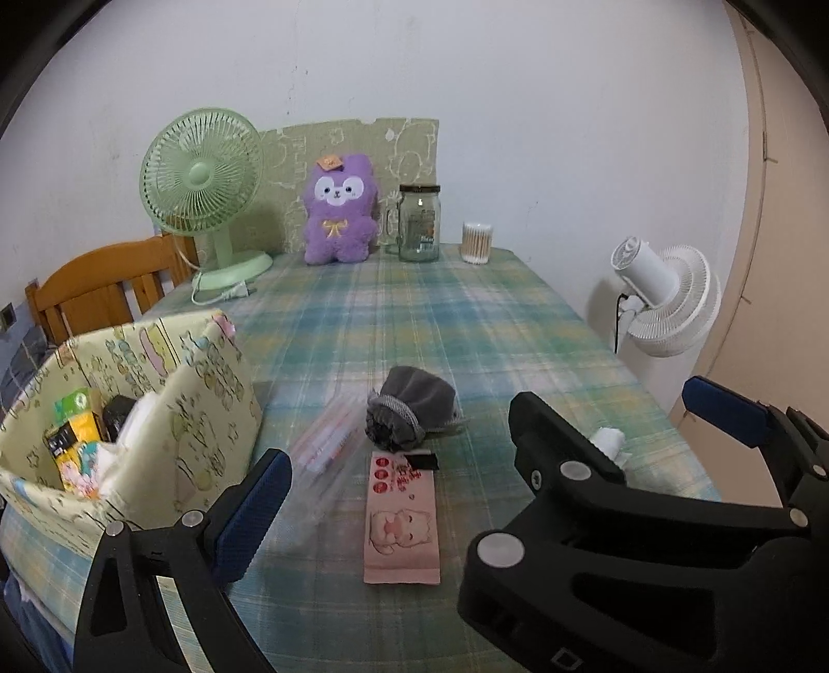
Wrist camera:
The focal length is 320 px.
- To slide the green fan away from the purple plush, which way should I push it, left or right, from the camera's view?
- left
- If this photo were rotated 90 degrees counterclockwise, would the grey drawstring pouch be above or below the green fan?
- above
- Suppose a cable pulls the grey drawstring pouch and the green fan toward the lens at the same speed. Does the grey drawstring pouch arrive first?
- yes
- If someone subtracted the length of the purple plush from the length of the grey drawstring pouch and got a positive number, did they make an error?
- yes
- If a slot were just wide enough for the purple plush to pass through, could the grey drawstring pouch pass through it too?
- yes
